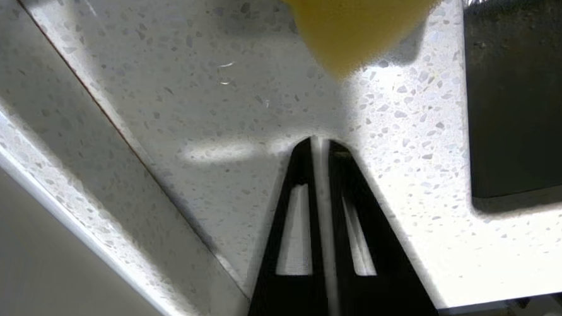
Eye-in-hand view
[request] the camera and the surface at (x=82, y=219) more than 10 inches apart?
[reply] no
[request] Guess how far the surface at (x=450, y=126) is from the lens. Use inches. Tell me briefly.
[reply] 7 inches, roughly.
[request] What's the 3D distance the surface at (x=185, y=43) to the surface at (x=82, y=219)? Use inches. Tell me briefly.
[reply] ~3 inches
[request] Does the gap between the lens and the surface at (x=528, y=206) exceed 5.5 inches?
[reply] yes
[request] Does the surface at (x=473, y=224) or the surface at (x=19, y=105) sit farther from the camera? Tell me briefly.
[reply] The surface at (x=473, y=224) is deeper.
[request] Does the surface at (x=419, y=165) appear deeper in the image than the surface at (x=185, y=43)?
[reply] yes
